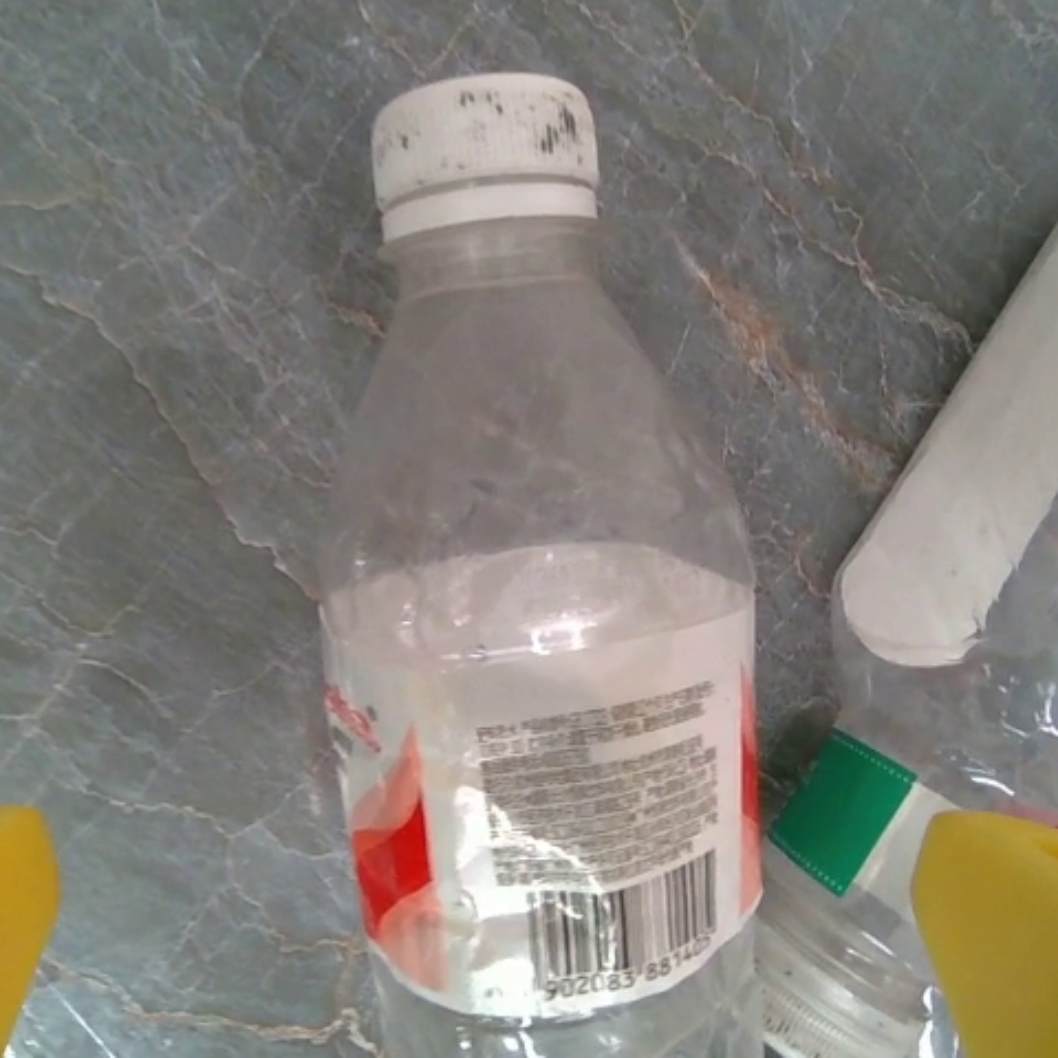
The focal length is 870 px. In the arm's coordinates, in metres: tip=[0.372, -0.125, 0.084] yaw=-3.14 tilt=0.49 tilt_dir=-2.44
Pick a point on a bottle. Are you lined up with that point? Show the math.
Bottle: pixel (538, 567)
Going straight down, the gripper lands at: (437, 795)
Gap right in the image: about 0.014 m
Gap up in the image: about 0.027 m
Image right, in the arm's axes = (cos(yaw), sin(yaw)) = (cos(-3.14), sin(-3.14)) = (-1.000, -0.002)
Image up, in the arm's axes = (-sin(yaw), cos(yaw)) = (0.002, -1.000)
Move = gap right * image right + gap up * image up = 0.014 * (-1.000, -0.002) + 0.027 * (0.002, -1.000) = (-0.014, -0.027) m
Goal = tip + move = (0.372, -0.125) + (-0.014, -0.027) = (0.358, -0.152) m
Length of the move = sqrt((-0.014)^2 + (-0.027)^2) = 0.030 m
Lined up (within 0.02 m)? 0.030 >= 0.02, so no
